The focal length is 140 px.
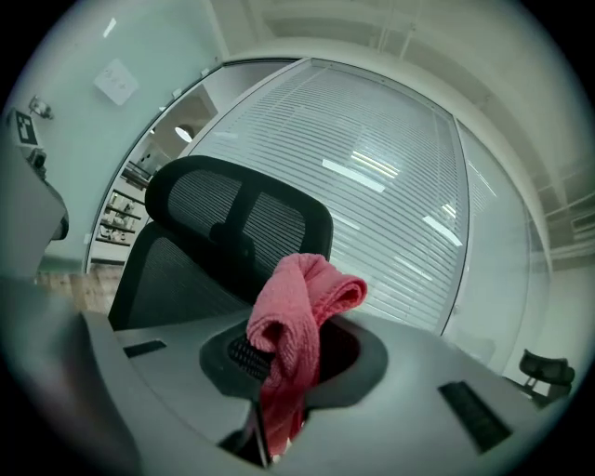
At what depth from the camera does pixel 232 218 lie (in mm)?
220

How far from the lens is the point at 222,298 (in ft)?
0.769

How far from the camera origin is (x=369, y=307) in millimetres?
316

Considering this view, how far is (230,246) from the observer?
0.218 meters

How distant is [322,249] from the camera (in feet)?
0.478

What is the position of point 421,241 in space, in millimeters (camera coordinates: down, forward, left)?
(17, 337, -366)

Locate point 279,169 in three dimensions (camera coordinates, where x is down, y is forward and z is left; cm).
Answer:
(-20.6, 41.4, 5.8)

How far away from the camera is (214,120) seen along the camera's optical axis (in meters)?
0.451

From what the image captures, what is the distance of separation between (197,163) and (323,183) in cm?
32.2

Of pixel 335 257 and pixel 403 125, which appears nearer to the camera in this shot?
pixel 335 257

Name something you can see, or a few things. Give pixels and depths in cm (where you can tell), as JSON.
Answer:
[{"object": "headrest", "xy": [237, 218], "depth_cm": 21.9}, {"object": "cloth", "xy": [296, 321]}]

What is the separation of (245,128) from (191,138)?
2.993 metres

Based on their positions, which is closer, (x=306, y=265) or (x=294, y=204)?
(x=306, y=265)

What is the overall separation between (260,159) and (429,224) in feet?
1.907

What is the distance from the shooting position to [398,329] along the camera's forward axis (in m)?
0.260

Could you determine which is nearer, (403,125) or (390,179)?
(390,179)

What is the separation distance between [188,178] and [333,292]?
285mm

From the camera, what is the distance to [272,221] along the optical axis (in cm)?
19.3
